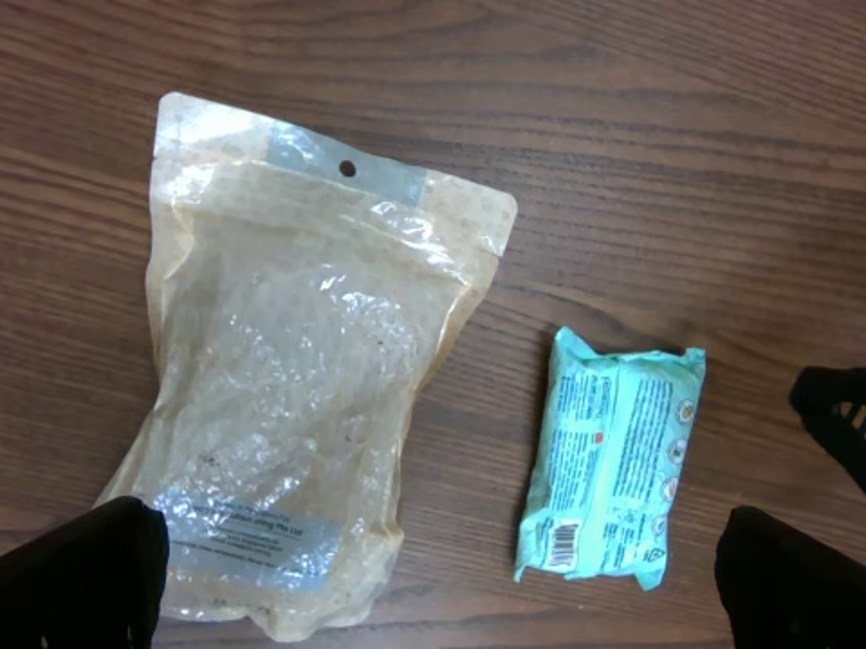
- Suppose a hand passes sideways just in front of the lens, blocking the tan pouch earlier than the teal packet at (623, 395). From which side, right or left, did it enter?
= left
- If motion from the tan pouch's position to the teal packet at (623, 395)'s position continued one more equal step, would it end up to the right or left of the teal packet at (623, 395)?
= right
